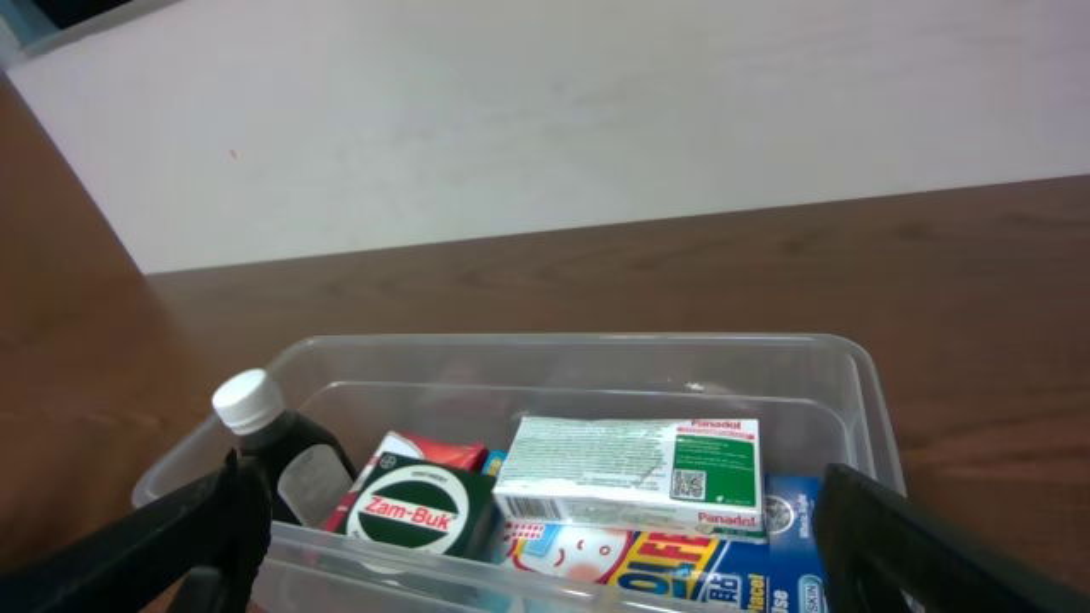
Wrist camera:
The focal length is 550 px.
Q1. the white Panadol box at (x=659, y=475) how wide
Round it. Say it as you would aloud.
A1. five centimetres

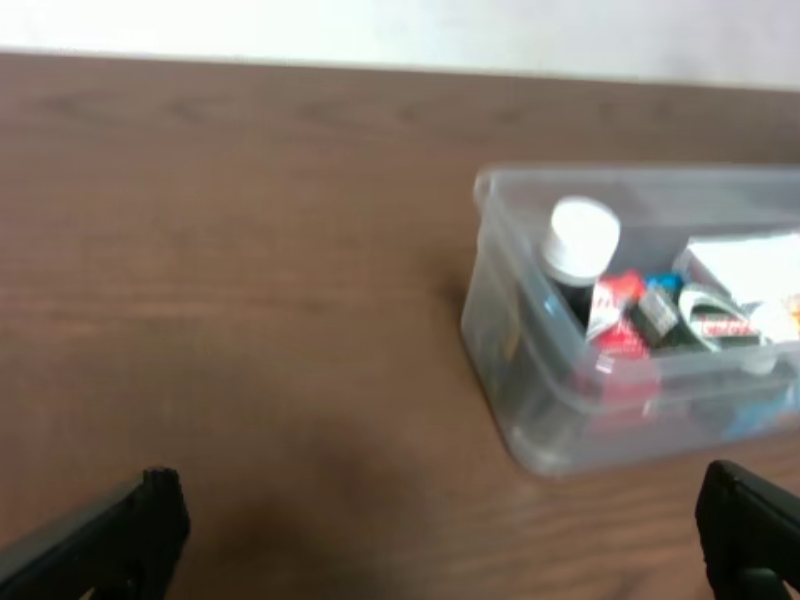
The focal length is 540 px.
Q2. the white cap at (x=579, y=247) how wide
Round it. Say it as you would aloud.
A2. three centimetres

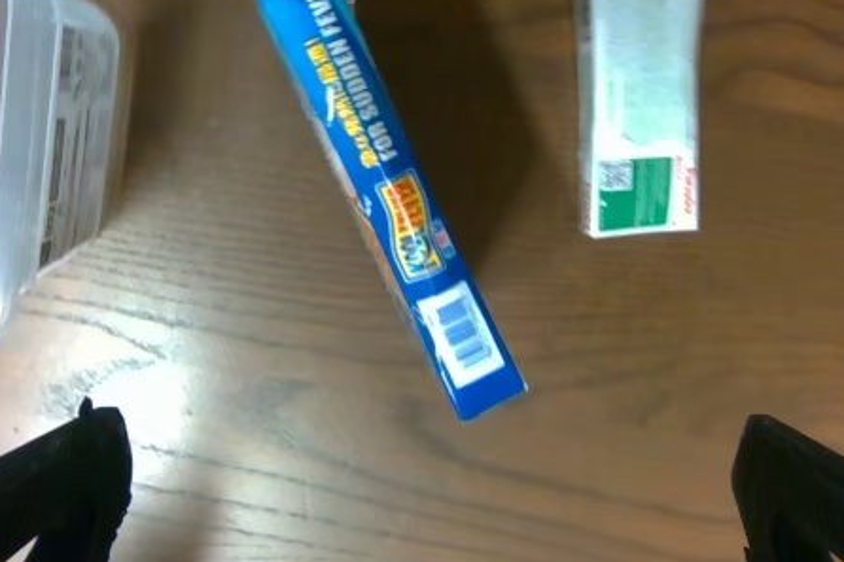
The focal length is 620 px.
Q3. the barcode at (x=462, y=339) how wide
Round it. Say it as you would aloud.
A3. two centimetres

